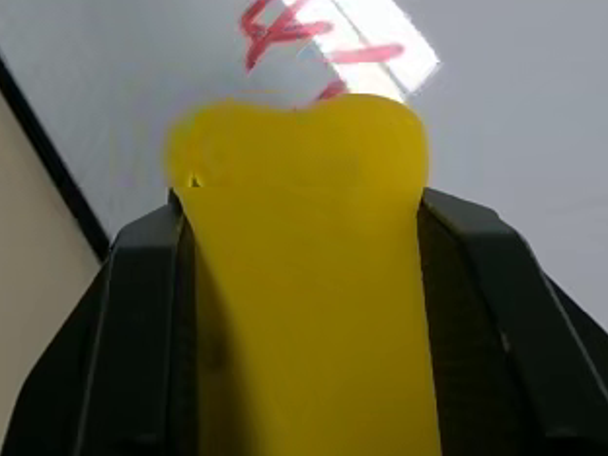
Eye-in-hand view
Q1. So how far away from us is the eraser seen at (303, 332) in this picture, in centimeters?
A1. 9.0 centimeters.

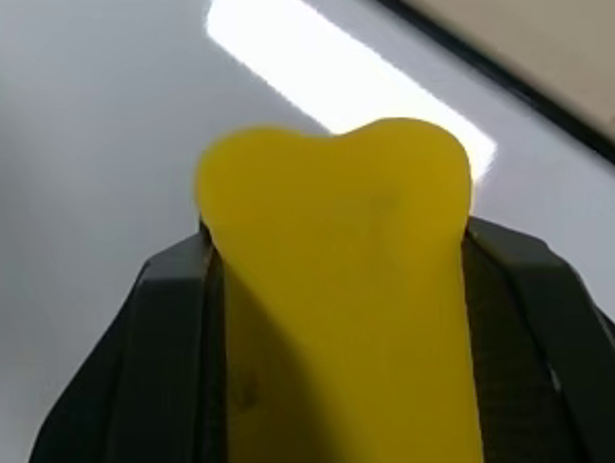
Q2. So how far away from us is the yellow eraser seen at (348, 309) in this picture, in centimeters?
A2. 9.3 centimeters.

